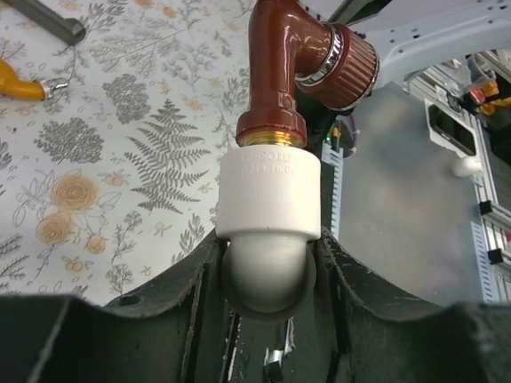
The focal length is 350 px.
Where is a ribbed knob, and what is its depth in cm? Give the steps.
Location: (350, 81)
Edges: (323, 103), (363, 40)
Apparent size = √((363 - 323)² + (103 - 40)²) = 75 px
Physical size ≈ 3.6 cm
Distance from the camera = focal length · physical size / apparent size = 350 · 3.6 / 75 = 16.8 cm
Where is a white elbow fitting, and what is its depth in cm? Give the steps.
Location: (268, 216)
Edges: (268, 145), (268, 320)
Apparent size = 320 - 145 = 175 px
Physical size ≈ 5.7 cm
Distance from the camera = focal length · physical size / apparent size = 350 · 5.7 / 175 = 11.4 cm
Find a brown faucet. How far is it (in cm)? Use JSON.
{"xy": [332, 65], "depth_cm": 16.0}
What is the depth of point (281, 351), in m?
0.389
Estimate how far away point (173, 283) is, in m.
0.086
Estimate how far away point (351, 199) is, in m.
0.553
